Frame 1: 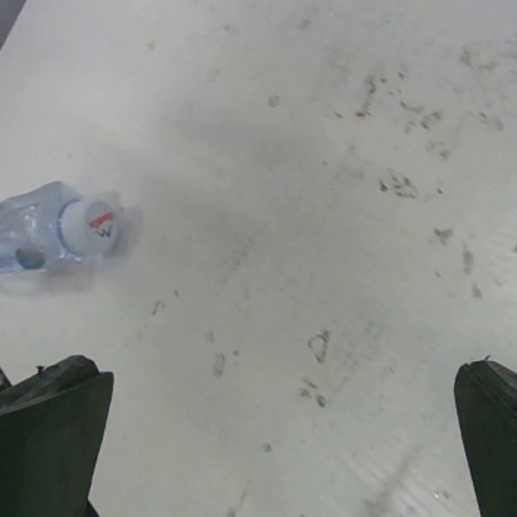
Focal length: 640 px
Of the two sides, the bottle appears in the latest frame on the left.
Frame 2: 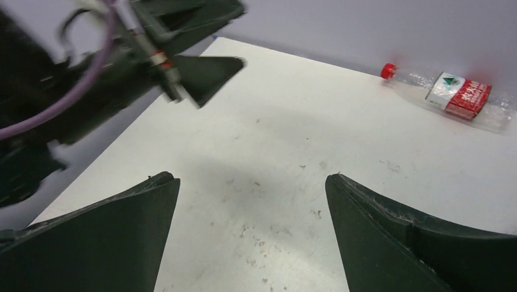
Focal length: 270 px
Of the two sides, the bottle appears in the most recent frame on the right.
